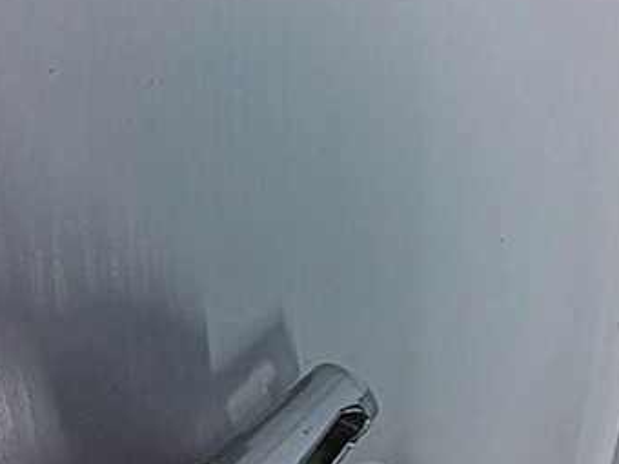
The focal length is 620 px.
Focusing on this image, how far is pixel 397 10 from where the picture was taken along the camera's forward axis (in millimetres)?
149

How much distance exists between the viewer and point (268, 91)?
12.0 cm

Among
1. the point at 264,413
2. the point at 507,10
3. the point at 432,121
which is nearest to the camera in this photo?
the point at 264,413

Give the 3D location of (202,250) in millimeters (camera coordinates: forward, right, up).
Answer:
(115, -20, -3)

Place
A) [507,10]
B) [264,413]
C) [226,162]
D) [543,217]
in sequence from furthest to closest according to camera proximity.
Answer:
[543,217] > [507,10] > [264,413] > [226,162]

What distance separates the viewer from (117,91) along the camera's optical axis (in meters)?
0.094

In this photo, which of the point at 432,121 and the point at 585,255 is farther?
the point at 585,255

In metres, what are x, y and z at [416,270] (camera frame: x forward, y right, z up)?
(0.177, 0.031, -0.011)

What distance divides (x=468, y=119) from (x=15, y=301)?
0.148 meters

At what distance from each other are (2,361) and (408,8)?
12.7 centimetres

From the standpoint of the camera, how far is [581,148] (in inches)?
11.63

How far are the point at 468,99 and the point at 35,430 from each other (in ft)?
0.506

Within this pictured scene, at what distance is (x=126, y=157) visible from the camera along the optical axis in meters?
0.098

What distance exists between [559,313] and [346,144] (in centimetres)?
21.4

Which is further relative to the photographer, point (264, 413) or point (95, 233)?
point (264, 413)

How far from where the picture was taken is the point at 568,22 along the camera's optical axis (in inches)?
10.04

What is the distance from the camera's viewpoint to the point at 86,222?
94mm

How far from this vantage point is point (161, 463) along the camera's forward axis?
0.114 m

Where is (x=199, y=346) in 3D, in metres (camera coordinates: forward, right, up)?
(0.117, -0.021, -0.022)

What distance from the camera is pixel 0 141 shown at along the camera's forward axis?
0.265 ft

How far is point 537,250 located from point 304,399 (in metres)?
0.168

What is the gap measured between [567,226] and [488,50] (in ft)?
0.436

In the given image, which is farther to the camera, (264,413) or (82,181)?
(264,413)
